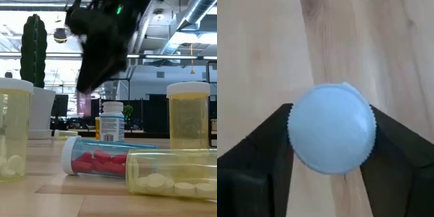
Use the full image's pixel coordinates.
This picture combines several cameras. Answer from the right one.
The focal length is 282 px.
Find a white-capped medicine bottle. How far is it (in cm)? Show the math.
Location: (331, 127)
Edge pixels: (307, 91), (356, 166)
Span in the image = sqrt((356 - 307)^2 + (166 - 91)^2) = 90 px
Physical span ≈ 2.9 cm
Depth = focal length * physical span / span in the image = 282 * 2.9 / 90 = 9.1 cm
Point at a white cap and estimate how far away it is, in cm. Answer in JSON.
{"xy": [301, 148], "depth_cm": 9.0}
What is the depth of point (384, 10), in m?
0.20
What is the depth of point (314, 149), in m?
0.09
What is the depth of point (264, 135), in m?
0.08
